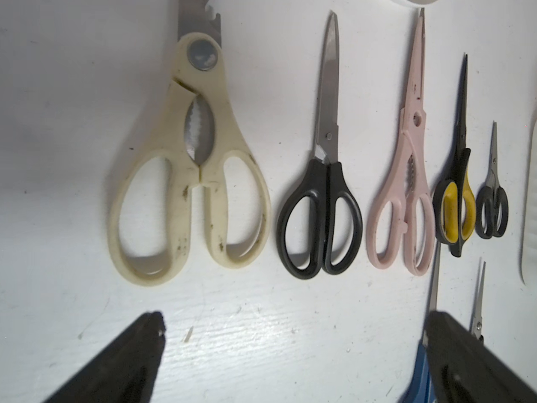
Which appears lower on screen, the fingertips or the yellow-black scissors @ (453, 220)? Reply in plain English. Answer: In the image, the fingertips appear lower than the yellow-black scissors @ (453, 220).
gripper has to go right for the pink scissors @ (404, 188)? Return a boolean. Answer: True
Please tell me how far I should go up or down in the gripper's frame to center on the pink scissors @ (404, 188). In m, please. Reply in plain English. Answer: The gripper's vertical error to the pink scissors @ (404, 188), expressed in its own frame, is 0.042 metres down.
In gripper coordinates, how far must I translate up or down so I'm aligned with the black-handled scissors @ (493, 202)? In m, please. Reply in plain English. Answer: For the arm to point straight at the black-handled scissors @ (493, 202), its up/down shift in the gripper frame is 0.088 metres down.
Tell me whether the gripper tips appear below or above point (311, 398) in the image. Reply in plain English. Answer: The gripper tips appear above point (311, 398) in the image.
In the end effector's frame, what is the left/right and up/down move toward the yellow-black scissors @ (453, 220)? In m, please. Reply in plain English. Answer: In gripper coordinates, pointing the fingers straight at the yellow-black scissors @ (453, 220) calls for a shift of 0.145 metres right and 0.078 metres down.
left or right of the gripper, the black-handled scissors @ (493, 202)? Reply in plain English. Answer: The black-handled scissors @ (493, 202) lie to the gripper's right.
